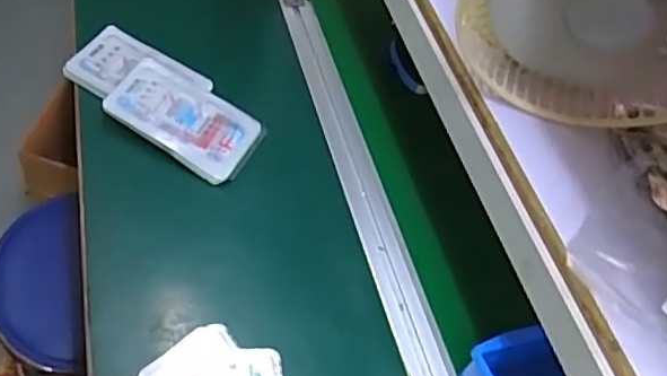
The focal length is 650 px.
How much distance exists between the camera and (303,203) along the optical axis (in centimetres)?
76.9

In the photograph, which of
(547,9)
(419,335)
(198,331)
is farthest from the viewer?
(419,335)

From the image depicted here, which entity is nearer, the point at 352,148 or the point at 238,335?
the point at 238,335

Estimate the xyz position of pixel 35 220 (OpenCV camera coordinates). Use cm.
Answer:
(-48.4, 5.7, 100.2)

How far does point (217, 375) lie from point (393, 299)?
0.203 meters

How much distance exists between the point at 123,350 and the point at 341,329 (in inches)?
8.55

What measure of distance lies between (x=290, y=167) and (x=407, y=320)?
0.699ft

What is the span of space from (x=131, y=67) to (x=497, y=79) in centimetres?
43.9

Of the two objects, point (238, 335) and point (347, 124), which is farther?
point (347, 124)

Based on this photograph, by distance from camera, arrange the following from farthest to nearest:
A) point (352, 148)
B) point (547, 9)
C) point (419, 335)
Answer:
1. point (352, 148)
2. point (419, 335)
3. point (547, 9)

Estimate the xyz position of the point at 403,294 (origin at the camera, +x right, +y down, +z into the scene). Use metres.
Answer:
(0.065, 0.108, 0.732)

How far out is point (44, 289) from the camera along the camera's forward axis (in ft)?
3.112

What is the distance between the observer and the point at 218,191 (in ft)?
2.414

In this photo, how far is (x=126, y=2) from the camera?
90.6 cm

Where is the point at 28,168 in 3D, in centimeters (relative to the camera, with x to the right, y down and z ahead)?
(-59.0, -3.3, 118.4)

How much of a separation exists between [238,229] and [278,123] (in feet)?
0.564

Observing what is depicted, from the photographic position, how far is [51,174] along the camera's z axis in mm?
1178

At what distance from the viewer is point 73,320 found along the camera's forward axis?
920 millimetres

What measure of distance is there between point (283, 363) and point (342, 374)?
0.185 feet

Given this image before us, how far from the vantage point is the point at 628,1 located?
47.4 cm

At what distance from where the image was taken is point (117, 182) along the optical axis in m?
0.721

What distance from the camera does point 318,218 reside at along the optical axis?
76.0 centimetres

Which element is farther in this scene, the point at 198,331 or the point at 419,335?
the point at 419,335
